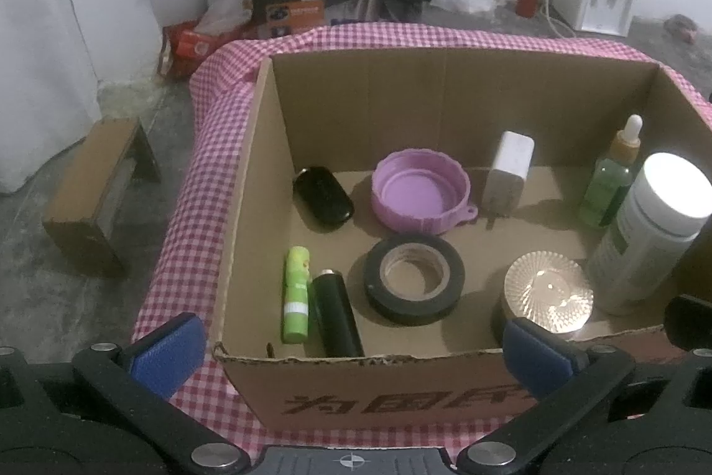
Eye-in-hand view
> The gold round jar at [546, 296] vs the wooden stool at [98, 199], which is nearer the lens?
The gold round jar
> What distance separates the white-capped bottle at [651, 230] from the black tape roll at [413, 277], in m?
0.149 metres
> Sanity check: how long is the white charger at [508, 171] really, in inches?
2.5 inches
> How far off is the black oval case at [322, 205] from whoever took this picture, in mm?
333 millimetres
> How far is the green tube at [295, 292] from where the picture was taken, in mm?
278 millimetres
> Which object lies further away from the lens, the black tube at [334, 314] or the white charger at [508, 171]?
The white charger
